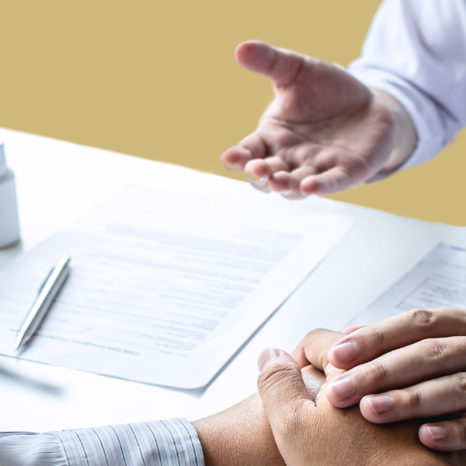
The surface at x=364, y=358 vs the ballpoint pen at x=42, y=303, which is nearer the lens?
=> The surface at x=364, y=358
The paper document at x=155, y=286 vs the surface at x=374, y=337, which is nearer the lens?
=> The surface at x=374, y=337
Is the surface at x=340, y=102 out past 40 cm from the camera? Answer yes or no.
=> Yes
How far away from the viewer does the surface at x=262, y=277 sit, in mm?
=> 864 mm
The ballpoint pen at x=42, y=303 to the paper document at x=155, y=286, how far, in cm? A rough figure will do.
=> 8 cm
